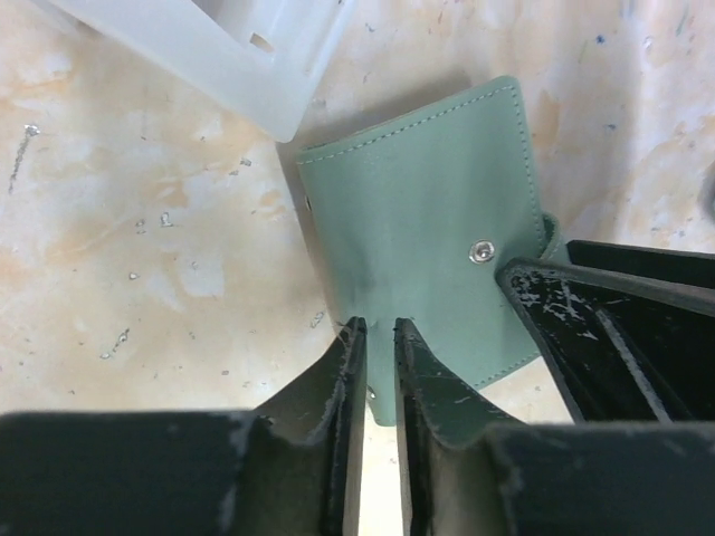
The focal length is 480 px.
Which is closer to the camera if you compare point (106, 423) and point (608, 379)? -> Point (106, 423)
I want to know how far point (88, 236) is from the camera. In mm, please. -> ~136 mm
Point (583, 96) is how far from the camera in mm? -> ~183 mm
